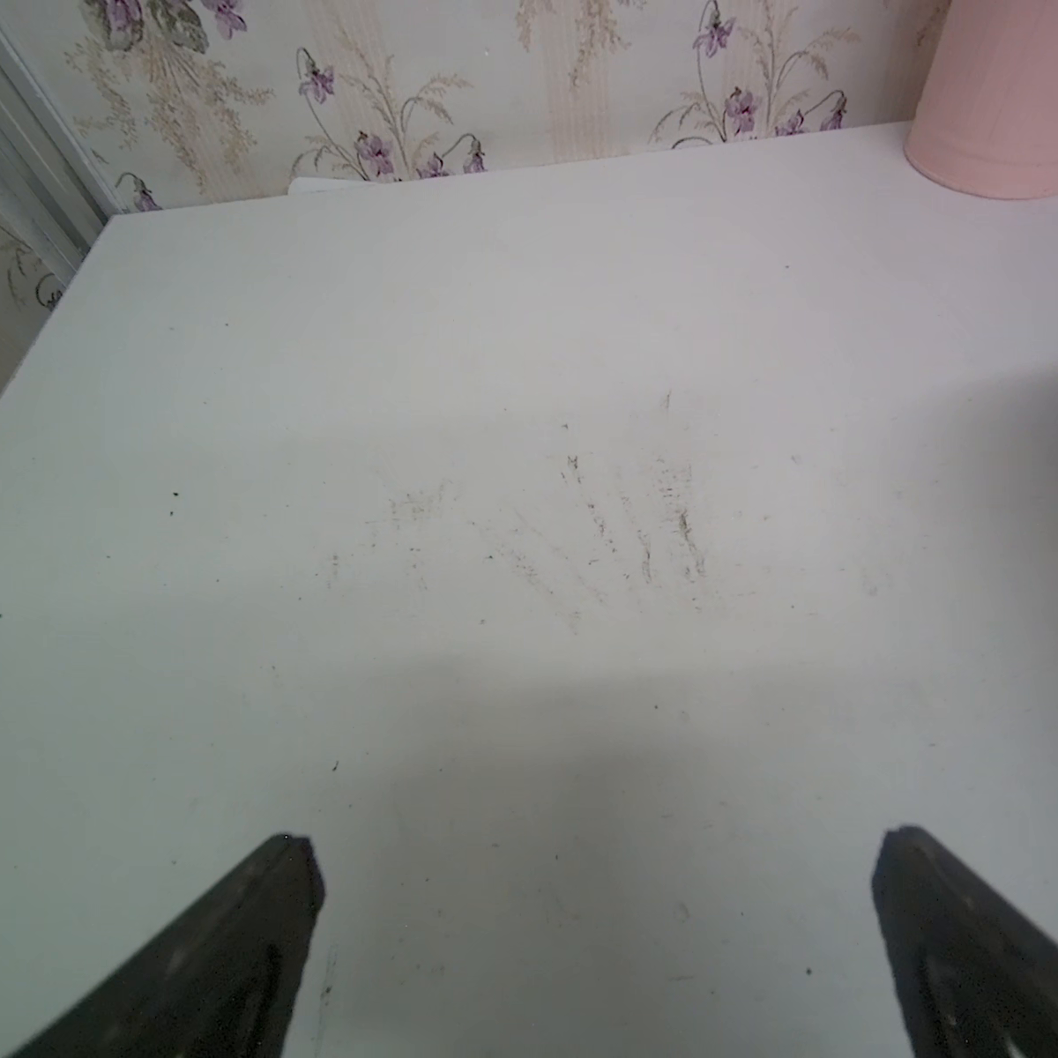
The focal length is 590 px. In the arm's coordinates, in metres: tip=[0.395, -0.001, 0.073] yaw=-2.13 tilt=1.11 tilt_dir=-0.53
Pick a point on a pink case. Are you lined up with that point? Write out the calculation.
Pink case: pixel (1034, 63)
Spot straight below the gripper: (619, 903)
Offset right in the picture ~ 0.192 m
Offset up in the picture ~ 0.291 m
Picture right, in the arm's axes = (cos(yaw), sin(yaw)) = (cos(-2.13), sin(-2.13)) = (-0.531, -0.848)
Picture up, in the arm's axes = (-sin(yaw), cos(yaw)) = (0.848, -0.531)
Move = offset right * picture right + offset up * picture up = 0.192 * (-0.531, -0.848) + 0.291 * (0.848, -0.531) = (0.145, -0.317) m
New position = tip + move = (0.395, -0.001) + (0.145, -0.317) = (0.540, -0.318) m
Length of the move = sqrt(0.145**2 + (-0.317)**2) = 0.349 m
Lined up (within 0.02 m)? 0.349 >= 0.02, so no
